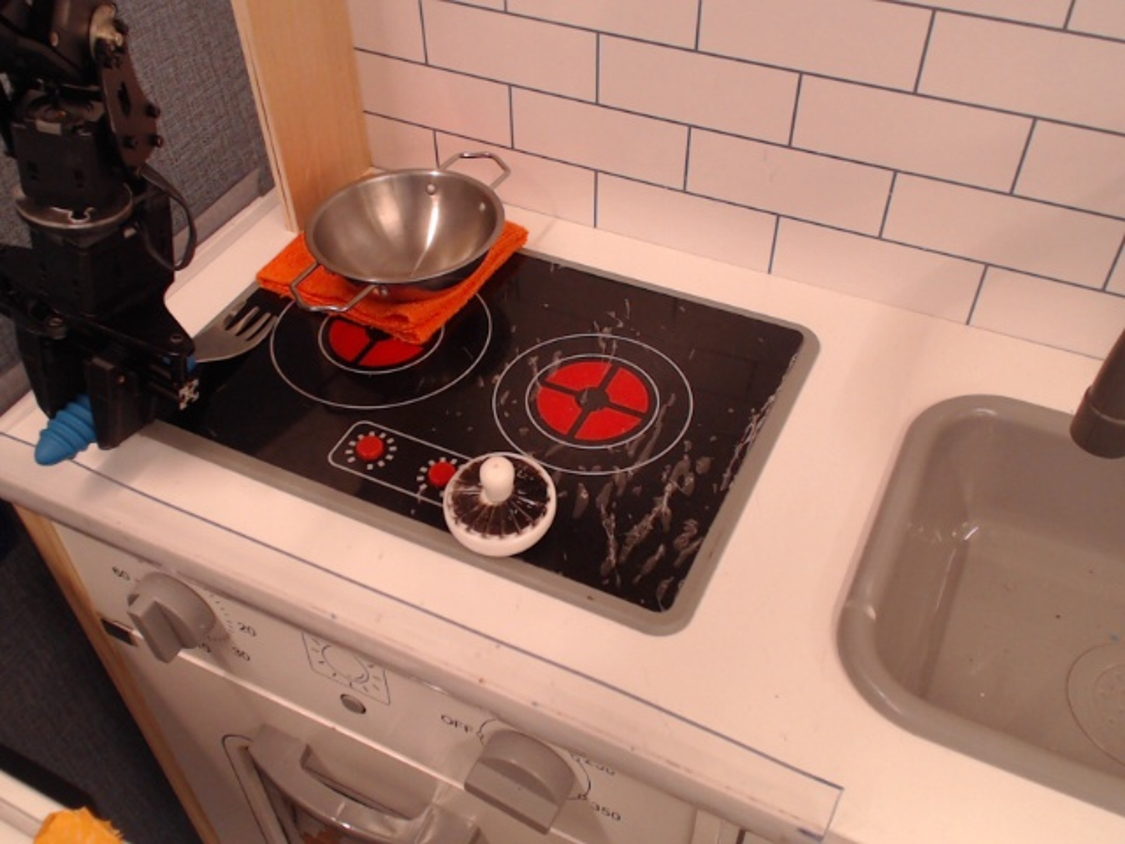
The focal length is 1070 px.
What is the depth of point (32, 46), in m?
0.316
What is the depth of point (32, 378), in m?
0.448
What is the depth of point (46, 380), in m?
0.445
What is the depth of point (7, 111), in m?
0.365
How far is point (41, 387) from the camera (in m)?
0.449
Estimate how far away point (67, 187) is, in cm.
38.0
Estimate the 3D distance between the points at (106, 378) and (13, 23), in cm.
15.0
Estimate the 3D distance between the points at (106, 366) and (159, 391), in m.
0.021
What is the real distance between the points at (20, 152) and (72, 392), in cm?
12.4
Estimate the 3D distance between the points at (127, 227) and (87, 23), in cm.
8.5
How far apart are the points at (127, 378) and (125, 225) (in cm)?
6.0
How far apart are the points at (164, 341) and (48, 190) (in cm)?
6.7
